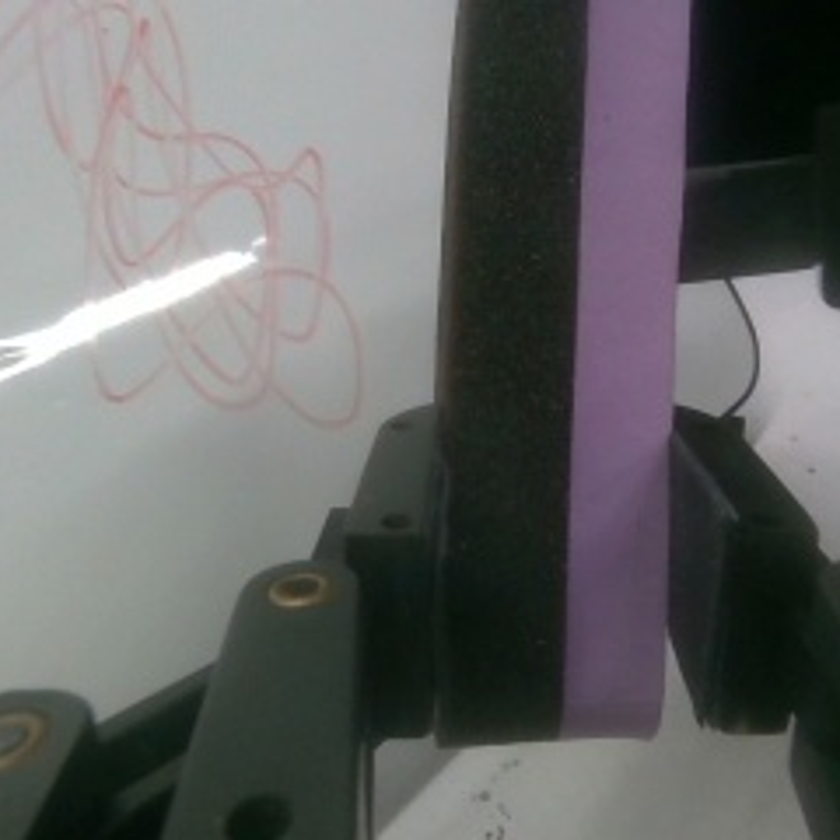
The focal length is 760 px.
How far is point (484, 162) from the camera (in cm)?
8.1
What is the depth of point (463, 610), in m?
0.082
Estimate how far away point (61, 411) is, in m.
0.173
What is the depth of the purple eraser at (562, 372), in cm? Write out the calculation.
Real size ≈ 2.6 cm
Edges: (439, 367), (674, 377)
Size in the image = sqrt((674 - 439)^2 + (377 - 367)^2) = 235 px
Distance = focal length * real size / size in the image = 760 * 2.6 / 235 = 8.4 cm
